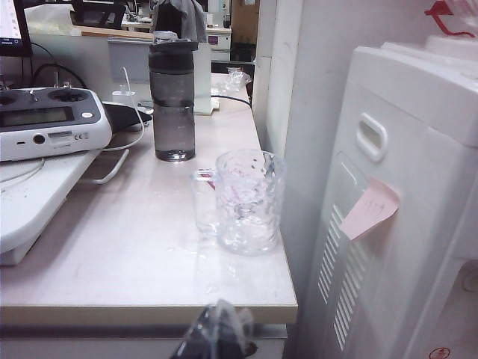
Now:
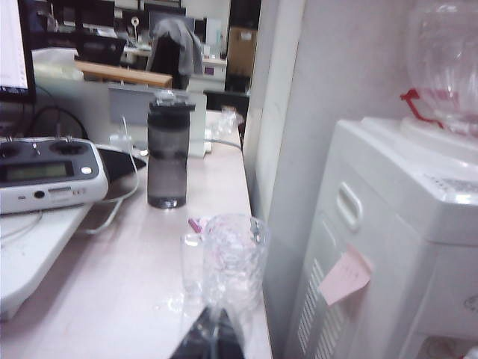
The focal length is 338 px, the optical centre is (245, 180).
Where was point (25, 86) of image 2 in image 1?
[18, 36]
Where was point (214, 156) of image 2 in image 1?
[223, 113]
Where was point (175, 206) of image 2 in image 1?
[184, 159]
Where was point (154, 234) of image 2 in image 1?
[163, 184]
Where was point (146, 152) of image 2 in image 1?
[151, 109]
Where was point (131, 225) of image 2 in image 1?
[140, 176]
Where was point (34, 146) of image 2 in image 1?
[31, 92]
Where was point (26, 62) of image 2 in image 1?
[17, 13]
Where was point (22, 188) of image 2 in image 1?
[20, 133]
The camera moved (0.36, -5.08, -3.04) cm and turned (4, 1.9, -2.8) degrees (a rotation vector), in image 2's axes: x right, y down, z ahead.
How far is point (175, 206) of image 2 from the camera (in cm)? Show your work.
In image 1: (184, 159)
Lens distortion: small
With the camera's turn undone = (184, 159) rotated by (-4, -1.9, 2.8) degrees = (173, 179)
Parallax in y = 179 − 206 = -27 px
Pixels from centre = 179 − 180 = -1 px
Depth = (focal length × move down − pixels from centre × move ahead) ÷ parallax = (338 × (-5.08) − (-1) × (-3.04)) ÷ (-27) = (-1717.04 − 3.04) ÷ (-27) = -1720.08 ÷ (-27) = 63.7 cm
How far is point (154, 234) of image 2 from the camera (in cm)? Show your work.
In image 1: (163, 184)
Lens distortion: small
With the camera's turn undone = (163, 184) rotated by (-4, -1.9, 2.8) degrees = (150, 203)
Parallax in y = 203 − 234 = -31 px
Pixels from centre = 203 − 180 = 23 px
Depth = (focal length × move down − pixels from centre × move ahead) ÷ parallax = (338 × (-5.08) − 23 × (-3.04)) ÷ (-31) = (-1717.04 − (-69.92)) ÷ (-31) = -1647.12 ÷ (-31) = 53.1 cm
